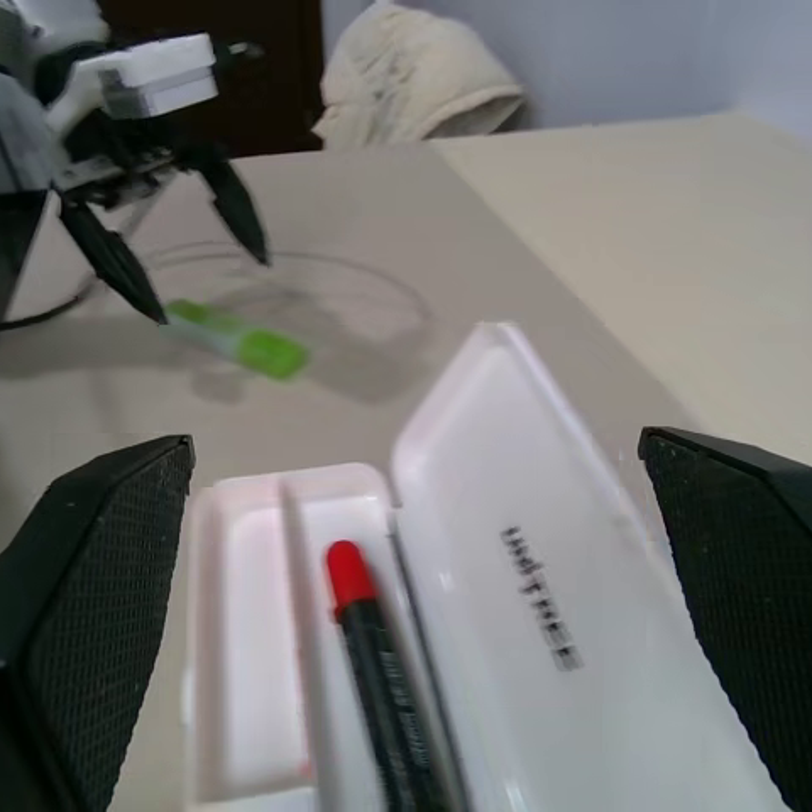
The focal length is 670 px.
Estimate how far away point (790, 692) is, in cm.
6.8
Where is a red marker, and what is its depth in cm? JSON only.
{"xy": [393, 719], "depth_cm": 21.6}
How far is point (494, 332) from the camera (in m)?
0.263
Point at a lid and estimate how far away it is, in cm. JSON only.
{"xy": [584, 697], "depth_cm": 18.4}
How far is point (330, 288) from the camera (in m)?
0.468
